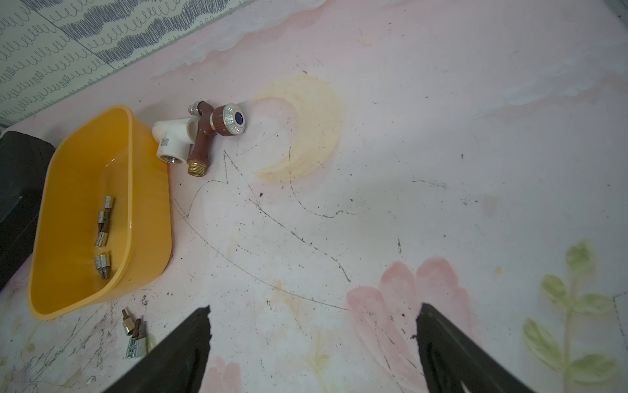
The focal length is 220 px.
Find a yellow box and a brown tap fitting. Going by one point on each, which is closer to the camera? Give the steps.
Yellow box: at (103, 161), depth ≈ 37.1 cm
Brown tap fitting: at (221, 120), depth ≈ 28.3 cm
Comparison: 28.3 < 37.1
Closer to the camera: brown tap fitting
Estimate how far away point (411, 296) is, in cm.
19.9
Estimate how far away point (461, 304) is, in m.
0.187
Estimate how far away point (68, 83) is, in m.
0.514
